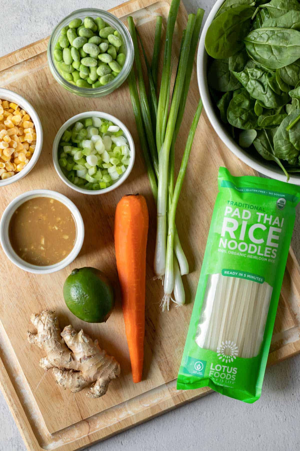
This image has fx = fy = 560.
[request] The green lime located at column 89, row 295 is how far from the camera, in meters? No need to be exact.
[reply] Approx. 0.59 meters
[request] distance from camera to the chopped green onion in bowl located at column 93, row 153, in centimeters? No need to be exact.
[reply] Approx. 61 centimeters
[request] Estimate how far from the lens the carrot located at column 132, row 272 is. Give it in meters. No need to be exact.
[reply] Approx. 0.63 meters
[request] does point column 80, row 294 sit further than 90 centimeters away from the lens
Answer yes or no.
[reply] No
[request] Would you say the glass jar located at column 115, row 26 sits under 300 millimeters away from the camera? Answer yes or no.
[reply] No
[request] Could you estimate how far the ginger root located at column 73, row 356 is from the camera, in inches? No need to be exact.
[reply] Approx. 25 inches
